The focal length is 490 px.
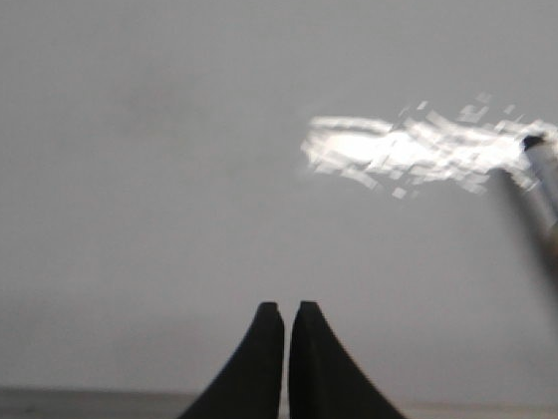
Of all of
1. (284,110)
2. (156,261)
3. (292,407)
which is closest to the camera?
(292,407)

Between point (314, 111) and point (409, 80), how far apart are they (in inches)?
2.34

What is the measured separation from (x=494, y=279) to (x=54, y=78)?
25.4 centimetres

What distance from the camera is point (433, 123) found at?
27.3 centimetres

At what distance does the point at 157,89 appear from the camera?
272 millimetres

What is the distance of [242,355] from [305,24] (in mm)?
244

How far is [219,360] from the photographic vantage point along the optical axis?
23.1 centimetres

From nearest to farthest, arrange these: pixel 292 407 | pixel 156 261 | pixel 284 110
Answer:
pixel 292 407
pixel 156 261
pixel 284 110

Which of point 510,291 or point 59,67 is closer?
point 510,291

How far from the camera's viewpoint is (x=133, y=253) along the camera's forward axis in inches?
9.64

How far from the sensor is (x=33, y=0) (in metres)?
0.284

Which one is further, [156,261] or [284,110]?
[284,110]

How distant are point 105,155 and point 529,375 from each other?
0.235 metres

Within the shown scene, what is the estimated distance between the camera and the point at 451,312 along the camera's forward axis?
0.788ft

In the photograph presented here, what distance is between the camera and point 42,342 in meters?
0.231

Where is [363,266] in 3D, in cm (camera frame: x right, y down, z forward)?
(4.2, 2.9, 24.6)

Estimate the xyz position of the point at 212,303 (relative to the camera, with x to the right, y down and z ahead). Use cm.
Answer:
(-3.2, 4.5, 23.9)

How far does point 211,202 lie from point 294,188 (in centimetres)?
4.4

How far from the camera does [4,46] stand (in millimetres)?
275

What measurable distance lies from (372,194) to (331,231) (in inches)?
1.21

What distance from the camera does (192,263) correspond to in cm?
24.4

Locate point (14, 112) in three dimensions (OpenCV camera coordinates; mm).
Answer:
(-139, -51, 264)

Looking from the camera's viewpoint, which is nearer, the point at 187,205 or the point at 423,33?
the point at 187,205
